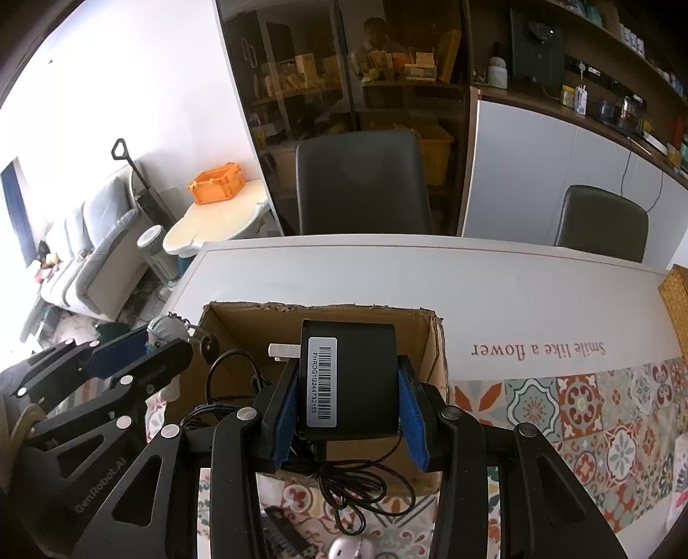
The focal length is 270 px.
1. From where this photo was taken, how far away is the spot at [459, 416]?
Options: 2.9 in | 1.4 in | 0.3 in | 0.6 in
2.9 in
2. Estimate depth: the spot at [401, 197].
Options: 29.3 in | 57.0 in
29.3 in
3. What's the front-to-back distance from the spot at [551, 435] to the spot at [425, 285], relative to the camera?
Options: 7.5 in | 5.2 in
7.5 in
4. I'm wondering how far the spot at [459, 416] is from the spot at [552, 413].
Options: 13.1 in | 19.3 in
13.1 in
